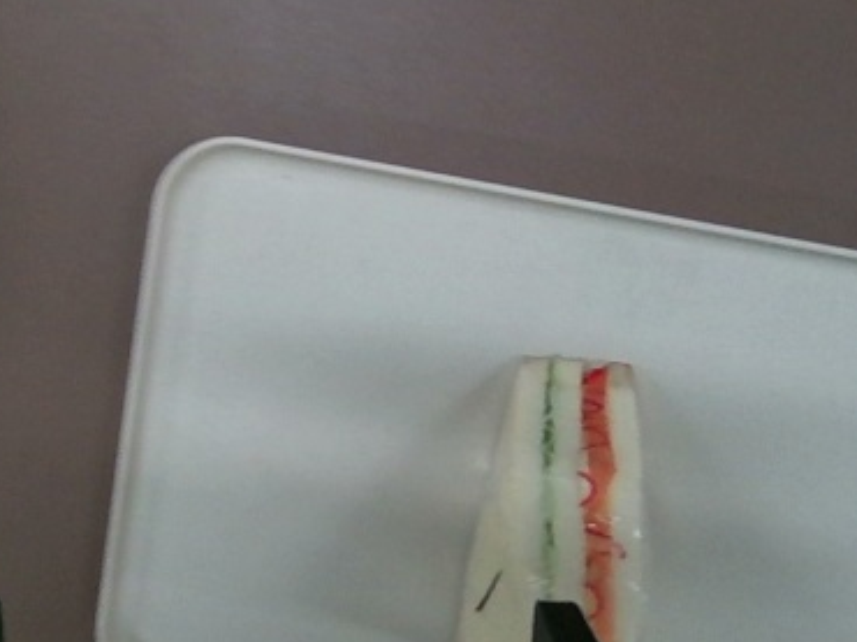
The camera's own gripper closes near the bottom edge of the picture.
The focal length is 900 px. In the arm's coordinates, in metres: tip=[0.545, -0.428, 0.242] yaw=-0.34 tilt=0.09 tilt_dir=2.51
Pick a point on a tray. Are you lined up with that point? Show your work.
Tray: pixel (343, 311)
Spot straight below the gripper: (359, 367)
Offset right in the picture ≈ -0.007 m
Offset up in the picture ≈ 0.025 m
Picture right, in the arm's axes = (cos(yaw), sin(yaw)) = (cos(-0.34), sin(-0.34)) = (0.943, -0.333)
Picture up, in the arm's axes = (-sin(yaw), cos(yaw)) = (0.333, 0.943)
Move = offset right × picture right + offset up × picture up = -0.007 × (0.943, -0.333) + 0.025 × (0.333, 0.943) = (0.002, 0.026) m
Goal = tip + move = (0.545, -0.428) + (0.002, 0.026) = (0.547, -0.402) m
Length of the move = √(0.002² + 0.026²) = 0.026 m
Lined up (within 0.02 m)? 0.026 ≥ 0.02, so no
